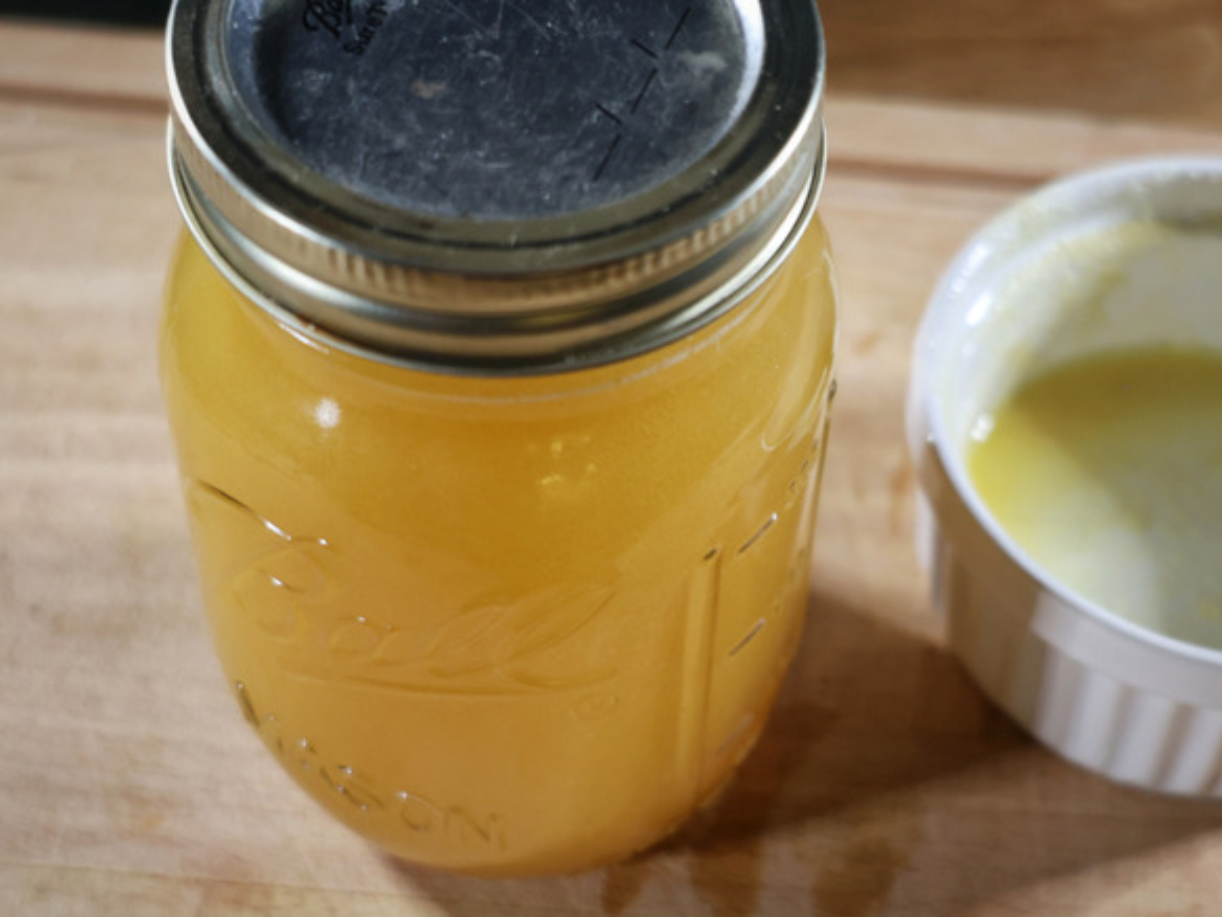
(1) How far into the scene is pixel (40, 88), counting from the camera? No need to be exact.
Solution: 41 centimetres.
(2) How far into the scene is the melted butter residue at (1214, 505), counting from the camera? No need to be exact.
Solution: 36 centimetres.
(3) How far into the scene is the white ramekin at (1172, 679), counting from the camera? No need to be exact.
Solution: 32 centimetres.
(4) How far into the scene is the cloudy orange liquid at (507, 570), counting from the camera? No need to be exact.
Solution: 28 centimetres.
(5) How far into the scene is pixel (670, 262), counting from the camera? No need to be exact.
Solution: 26 centimetres.
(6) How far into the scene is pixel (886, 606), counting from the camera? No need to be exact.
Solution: 37 centimetres.
